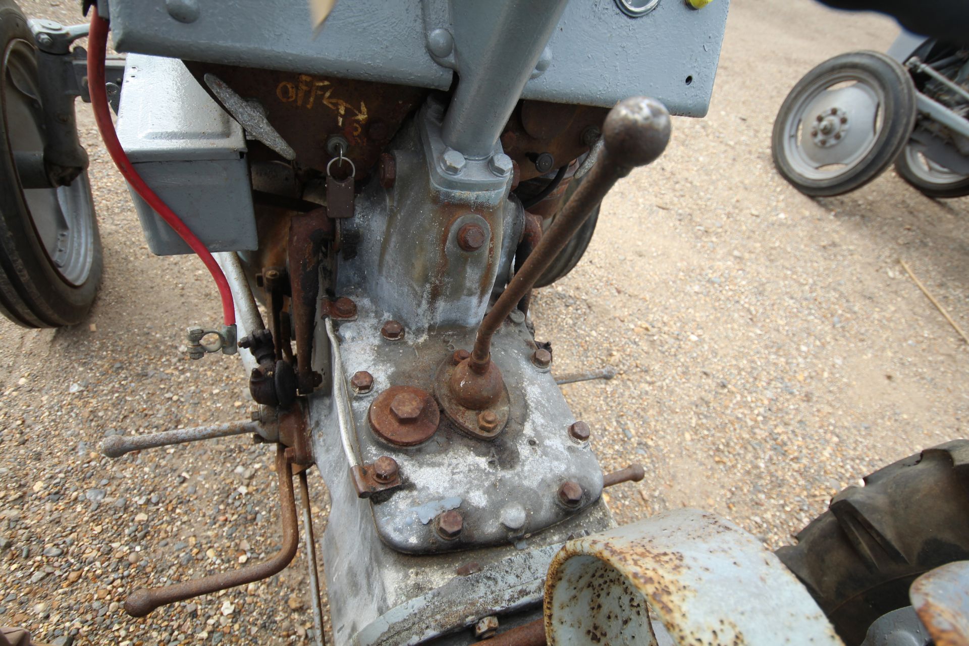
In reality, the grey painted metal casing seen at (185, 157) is 0.15 meters wide.
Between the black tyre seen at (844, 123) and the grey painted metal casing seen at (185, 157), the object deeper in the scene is the black tyre.
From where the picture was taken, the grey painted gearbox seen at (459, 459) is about 0.75 meters away.
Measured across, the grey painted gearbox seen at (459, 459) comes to 0.33 meters.
